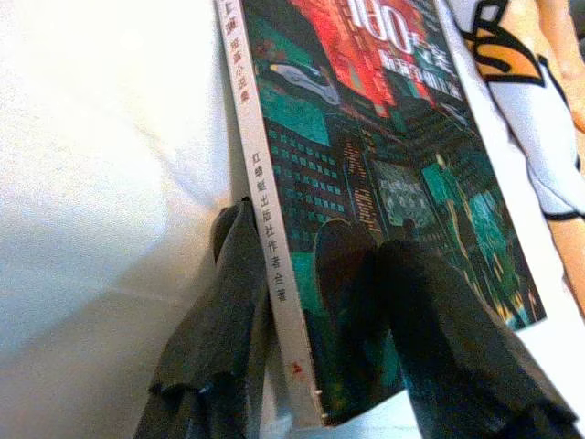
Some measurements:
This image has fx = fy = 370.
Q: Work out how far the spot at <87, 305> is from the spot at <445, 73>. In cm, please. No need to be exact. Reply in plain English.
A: It comes to 20 centimeters.
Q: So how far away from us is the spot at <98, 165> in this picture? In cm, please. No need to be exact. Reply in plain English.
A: The camera is 8 centimeters from the spot at <98, 165>.
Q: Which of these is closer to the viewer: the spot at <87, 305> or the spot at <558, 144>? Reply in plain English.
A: Looks like the spot at <87, 305>.
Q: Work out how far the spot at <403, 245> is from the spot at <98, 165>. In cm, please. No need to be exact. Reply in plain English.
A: It comes to 7 centimeters.
